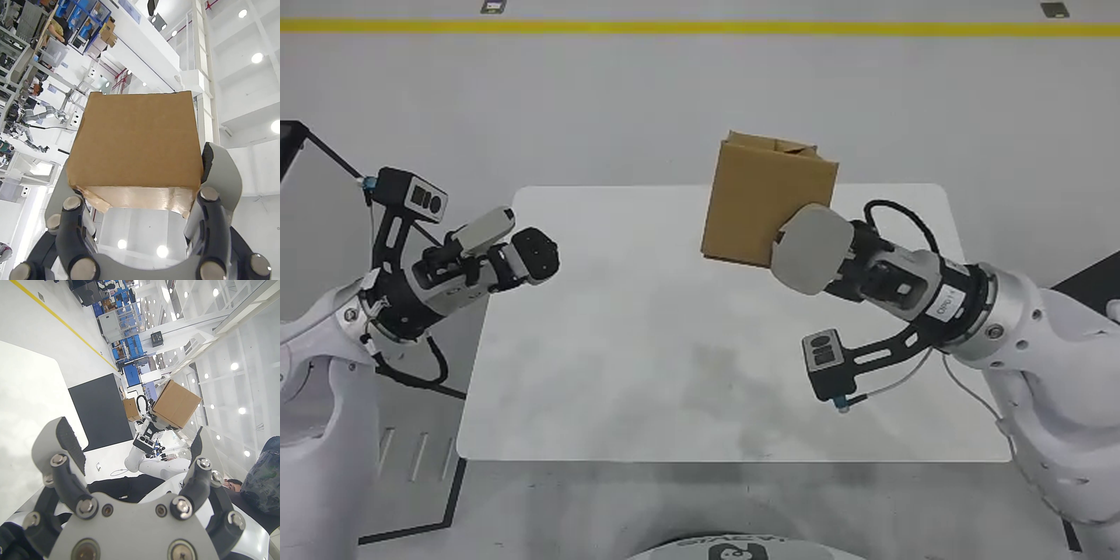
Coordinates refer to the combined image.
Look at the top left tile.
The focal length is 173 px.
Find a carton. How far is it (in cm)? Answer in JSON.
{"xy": [134, 142], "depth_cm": 11.0}
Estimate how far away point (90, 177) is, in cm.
10.0
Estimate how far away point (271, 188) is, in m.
3.55
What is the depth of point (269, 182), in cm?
359.8
